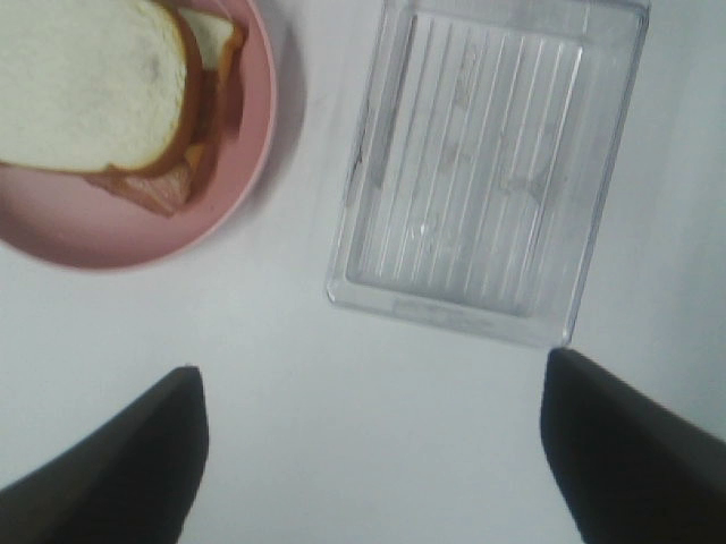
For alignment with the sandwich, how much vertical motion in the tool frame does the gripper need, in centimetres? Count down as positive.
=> -4.8
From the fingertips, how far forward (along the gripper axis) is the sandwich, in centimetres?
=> 20.4
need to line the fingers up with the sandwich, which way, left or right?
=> left
